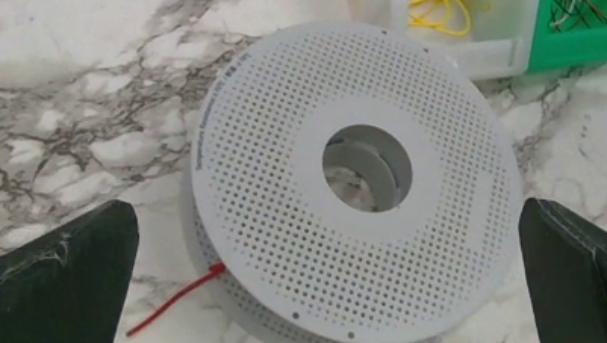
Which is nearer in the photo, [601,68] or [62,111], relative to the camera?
[62,111]

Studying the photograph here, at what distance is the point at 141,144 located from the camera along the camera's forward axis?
41.8 cm

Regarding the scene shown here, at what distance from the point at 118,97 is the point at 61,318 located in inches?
12.93

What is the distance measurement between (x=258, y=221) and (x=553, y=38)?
0.281 m

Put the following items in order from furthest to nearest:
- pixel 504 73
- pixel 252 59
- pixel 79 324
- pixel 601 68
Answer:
pixel 601 68, pixel 504 73, pixel 252 59, pixel 79 324

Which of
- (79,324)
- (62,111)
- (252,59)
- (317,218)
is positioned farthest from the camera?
(62,111)

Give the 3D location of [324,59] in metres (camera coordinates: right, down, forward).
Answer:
(0.013, -0.068, 0.395)

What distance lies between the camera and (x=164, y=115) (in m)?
0.429

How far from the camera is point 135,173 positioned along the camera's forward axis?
1.345ft

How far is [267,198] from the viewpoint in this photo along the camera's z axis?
1.154ft

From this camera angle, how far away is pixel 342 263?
13.76 inches

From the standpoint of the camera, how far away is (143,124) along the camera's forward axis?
1.388 feet

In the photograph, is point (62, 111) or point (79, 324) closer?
point (79, 324)

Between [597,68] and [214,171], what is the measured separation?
369mm

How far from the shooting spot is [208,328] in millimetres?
386

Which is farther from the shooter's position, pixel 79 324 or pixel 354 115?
pixel 354 115

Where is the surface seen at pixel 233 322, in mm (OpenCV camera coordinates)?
(-39, 87, 390)

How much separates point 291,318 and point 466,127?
0.163 metres

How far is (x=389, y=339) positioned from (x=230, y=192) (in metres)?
0.112

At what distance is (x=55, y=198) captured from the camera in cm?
39.2

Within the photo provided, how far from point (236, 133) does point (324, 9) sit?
0.175 meters

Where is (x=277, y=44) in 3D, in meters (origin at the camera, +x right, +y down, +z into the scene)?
(-0.015, -0.076, 0.391)

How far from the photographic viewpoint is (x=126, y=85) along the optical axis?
43.1 centimetres
